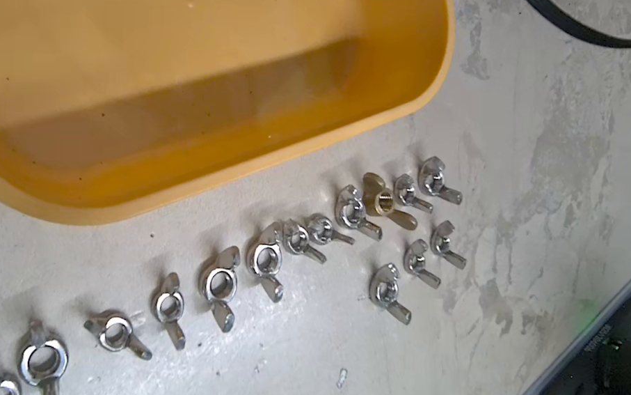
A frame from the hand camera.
Operator: Estimate how far from the lens the spot at 501,205 is. Report lengths in cm. Tell me briefly.
Robot: Close to 39.2 centimetres.
Operator: What is the depth value of the spot at 53,256? Report lengths in cm. Tell me briefly.
Robot: 20.2 centimetres or so.
Operator: How far is the spot at 273,132 to the spot at 501,205? Report lengths in cm. Tell me briefly.
Robot: 22.0 centimetres
